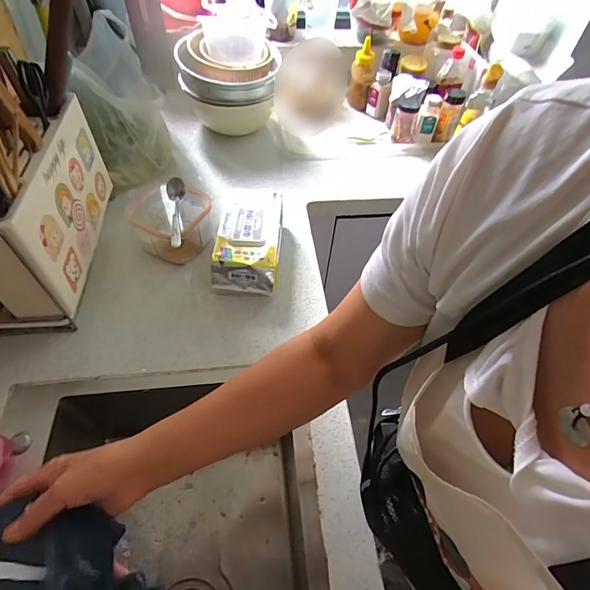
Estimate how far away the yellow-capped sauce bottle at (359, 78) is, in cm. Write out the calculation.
Opposite edges: (367, 35), (357, 111)
Actual size ≈ 22.3 cm
Apparent size = √((367 − 357)² + (111 − 35)²) = 77 px
Focal length ≈ 380 px
Distance = focal length × actual size / apparent size = 380 × 22.3 / 77 = 110.1 cm
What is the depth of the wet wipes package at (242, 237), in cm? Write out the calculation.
Opposite edges: (251, 192), (242, 293)
Actual size ≈ 19.9 cm
Apparent size = √((251 − 242)² + (293 − 192)²) = 101 px
Distance = focal length × actual size / apparent size = 380 × 19.9 / 101 = 74.9 cm
